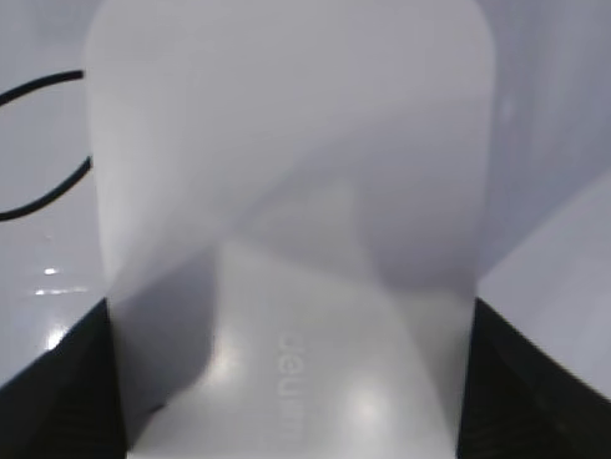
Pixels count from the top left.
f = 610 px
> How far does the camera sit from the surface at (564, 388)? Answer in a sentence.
Seen from the camera, the surface at (564, 388) lies at a depth of 8.5 centimetres.
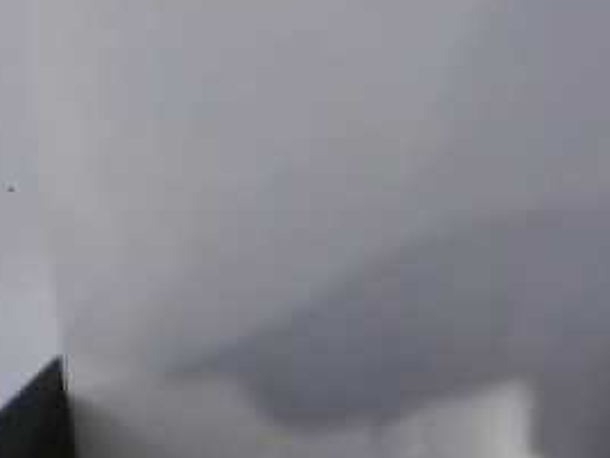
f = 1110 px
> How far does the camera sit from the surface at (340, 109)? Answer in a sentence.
Seen from the camera, the surface at (340, 109) lies at a depth of 10.9 centimetres.
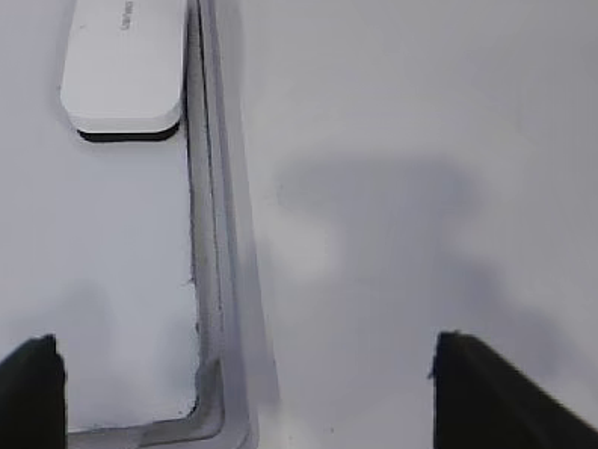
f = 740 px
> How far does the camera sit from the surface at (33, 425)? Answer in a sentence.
Seen from the camera, the surface at (33, 425) lies at a depth of 10.3 centimetres.
